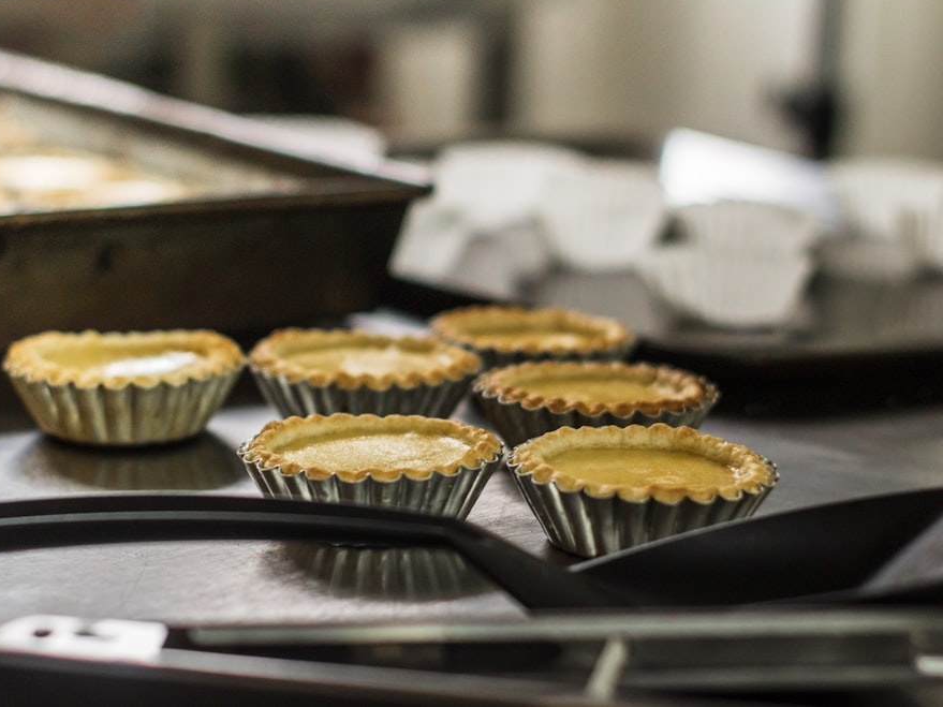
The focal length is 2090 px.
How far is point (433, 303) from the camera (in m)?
0.85
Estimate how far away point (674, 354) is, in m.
0.74
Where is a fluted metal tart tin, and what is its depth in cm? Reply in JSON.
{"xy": [625, 515], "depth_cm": 57.2}
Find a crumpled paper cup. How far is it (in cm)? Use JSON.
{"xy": [727, 285], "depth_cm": 86.9}
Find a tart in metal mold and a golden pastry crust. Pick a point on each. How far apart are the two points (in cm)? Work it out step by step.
Tart in metal mold: at (632, 501), depth ≈ 56.9 cm
Golden pastry crust: at (644, 462), depth ≈ 61.5 cm
Offset across the image ≈ 1.2 cm
Depth offset = 61.5 - 56.9 = 4.6 cm
Total distance = sqrt(offset across the image^2 + depth offset^2) = sqrt(1.2^2 + 4.6^2) = 4.8 cm
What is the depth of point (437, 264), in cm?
101.1
